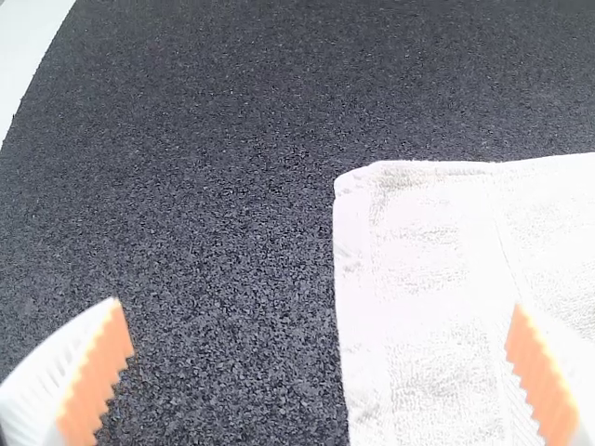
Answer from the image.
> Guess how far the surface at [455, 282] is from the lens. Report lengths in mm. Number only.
226
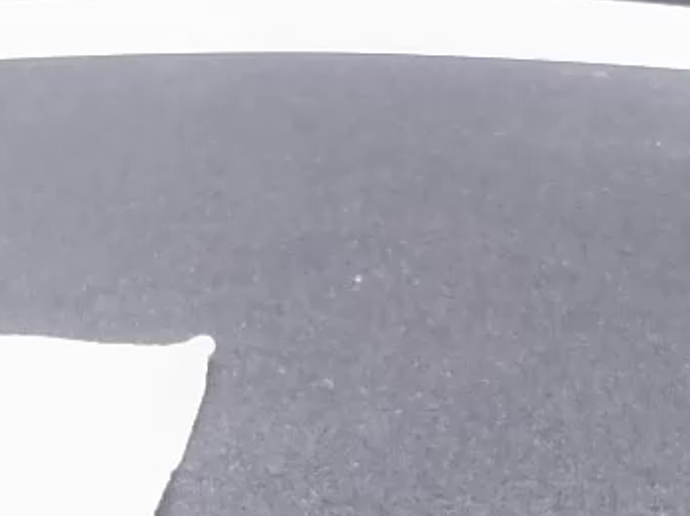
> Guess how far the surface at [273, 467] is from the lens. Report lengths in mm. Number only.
416
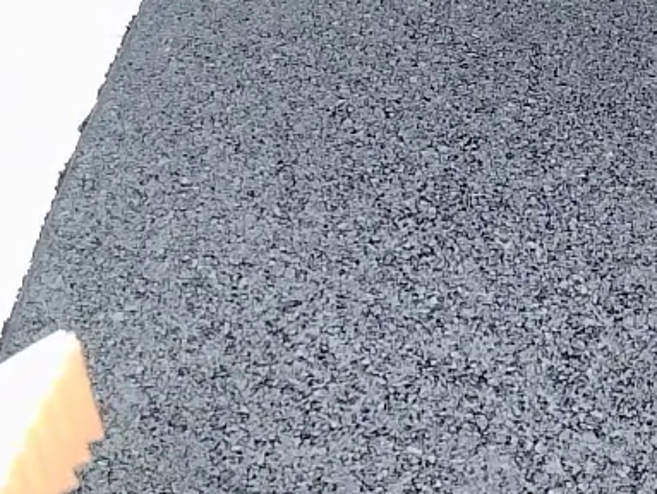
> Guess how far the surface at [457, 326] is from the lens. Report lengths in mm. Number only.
223
